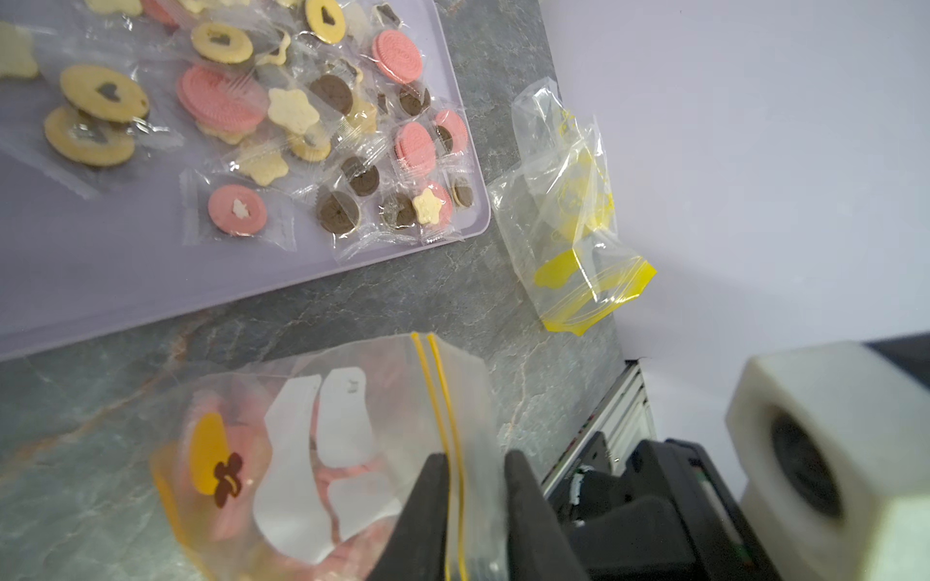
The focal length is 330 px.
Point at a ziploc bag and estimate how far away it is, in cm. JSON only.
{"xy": [582, 273], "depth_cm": 37.0}
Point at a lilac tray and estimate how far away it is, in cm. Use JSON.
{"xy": [98, 269], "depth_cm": 16.7}
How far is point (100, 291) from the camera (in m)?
0.17
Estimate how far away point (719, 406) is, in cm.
59.2
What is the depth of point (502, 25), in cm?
48.0
